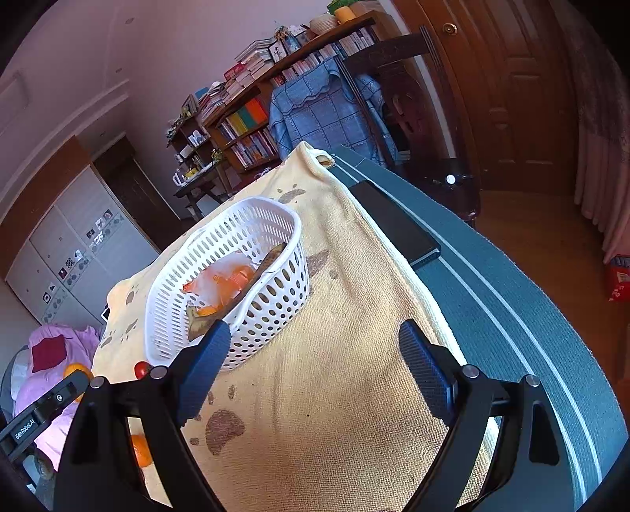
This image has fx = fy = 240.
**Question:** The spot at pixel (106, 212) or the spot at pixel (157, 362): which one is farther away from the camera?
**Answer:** the spot at pixel (106, 212)

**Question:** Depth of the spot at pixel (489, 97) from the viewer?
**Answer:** 28.9in

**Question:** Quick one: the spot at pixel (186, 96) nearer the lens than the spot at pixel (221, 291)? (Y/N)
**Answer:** N

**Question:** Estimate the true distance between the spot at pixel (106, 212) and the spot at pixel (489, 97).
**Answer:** 168.8in

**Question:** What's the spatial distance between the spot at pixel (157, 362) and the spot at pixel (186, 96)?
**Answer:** 106.8in

